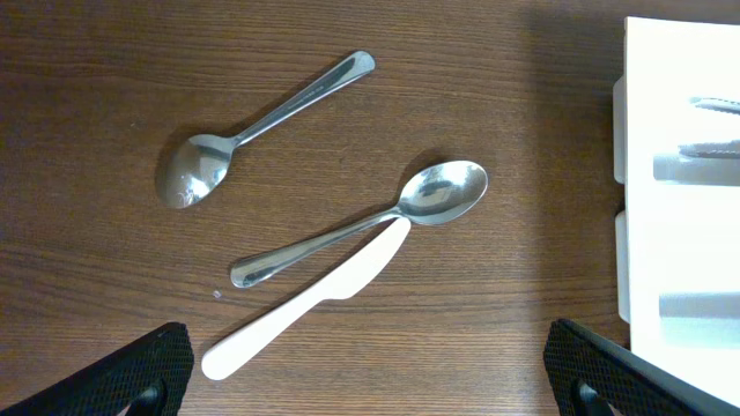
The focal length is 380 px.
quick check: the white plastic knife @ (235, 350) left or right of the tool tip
left
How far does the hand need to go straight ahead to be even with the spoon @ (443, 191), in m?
0.185
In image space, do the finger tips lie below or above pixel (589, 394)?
above
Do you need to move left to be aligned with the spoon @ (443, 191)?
no
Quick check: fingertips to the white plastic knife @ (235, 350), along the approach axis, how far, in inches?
4.8
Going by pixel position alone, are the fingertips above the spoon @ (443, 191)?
no
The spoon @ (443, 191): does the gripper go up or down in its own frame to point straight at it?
down
